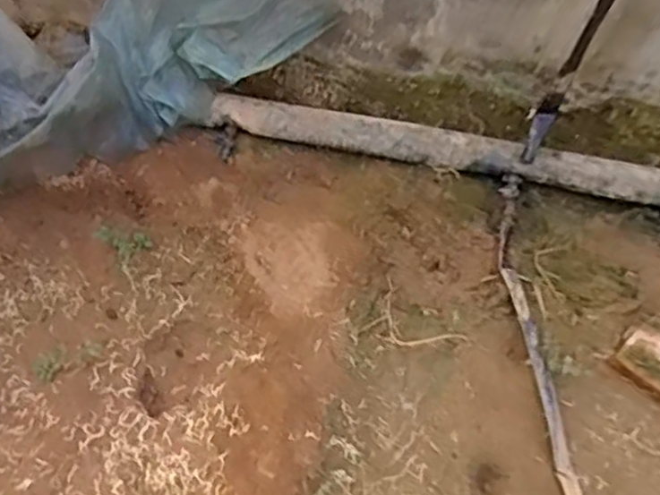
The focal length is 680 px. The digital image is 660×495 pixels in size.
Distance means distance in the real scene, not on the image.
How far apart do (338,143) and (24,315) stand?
0.915 m

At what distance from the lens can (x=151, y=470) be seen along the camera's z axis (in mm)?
1423

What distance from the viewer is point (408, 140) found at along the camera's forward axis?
180.9cm

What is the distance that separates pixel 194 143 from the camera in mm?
1810

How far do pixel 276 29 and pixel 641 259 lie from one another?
1025 mm

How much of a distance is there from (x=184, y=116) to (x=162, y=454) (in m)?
0.864

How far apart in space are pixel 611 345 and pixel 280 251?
2.558ft

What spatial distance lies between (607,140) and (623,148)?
0.043 metres

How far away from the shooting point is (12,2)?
196.3cm

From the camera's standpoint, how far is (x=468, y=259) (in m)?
1.763

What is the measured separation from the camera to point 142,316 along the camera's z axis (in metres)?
1.636

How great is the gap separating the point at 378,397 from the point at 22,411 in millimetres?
832

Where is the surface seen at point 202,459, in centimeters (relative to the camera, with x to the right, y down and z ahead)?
(-27.6, 46.3, 142.3)

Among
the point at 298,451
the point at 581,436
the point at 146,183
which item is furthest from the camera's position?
the point at 146,183

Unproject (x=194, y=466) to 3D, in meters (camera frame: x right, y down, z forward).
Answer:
(-0.293, 0.478, 1.416)

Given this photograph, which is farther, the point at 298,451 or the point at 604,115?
the point at 604,115

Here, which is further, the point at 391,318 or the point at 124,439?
the point at 391,318

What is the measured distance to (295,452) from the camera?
4.667 ft

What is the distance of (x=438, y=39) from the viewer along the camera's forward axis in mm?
1816

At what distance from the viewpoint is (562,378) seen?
1.645 metres

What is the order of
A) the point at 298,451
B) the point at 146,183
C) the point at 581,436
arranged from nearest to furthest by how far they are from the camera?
the point at 298,451 → the point at 581,436 → the point at 146,183

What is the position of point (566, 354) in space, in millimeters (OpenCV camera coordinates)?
(525, 250, 1668)
